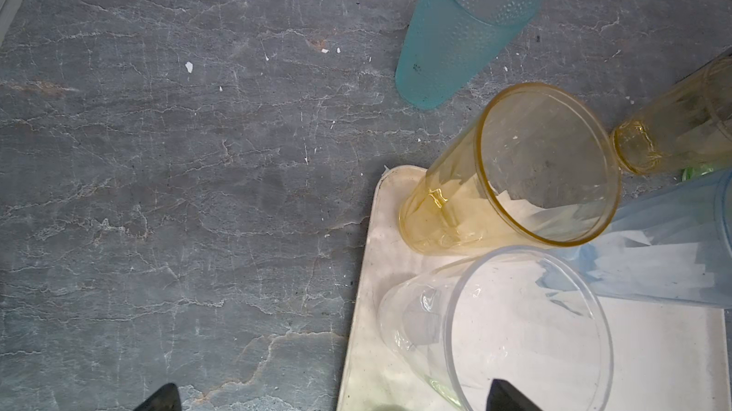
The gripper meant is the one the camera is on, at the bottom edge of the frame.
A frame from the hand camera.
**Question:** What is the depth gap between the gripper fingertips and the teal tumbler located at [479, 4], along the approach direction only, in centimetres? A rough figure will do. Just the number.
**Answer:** 19

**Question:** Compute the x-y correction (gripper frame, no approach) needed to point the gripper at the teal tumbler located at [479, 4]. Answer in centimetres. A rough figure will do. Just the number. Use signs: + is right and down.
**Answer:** (10, -12)

